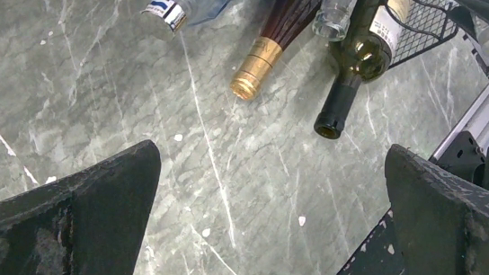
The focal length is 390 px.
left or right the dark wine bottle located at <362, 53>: right
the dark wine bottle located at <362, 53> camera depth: 0.428 metres
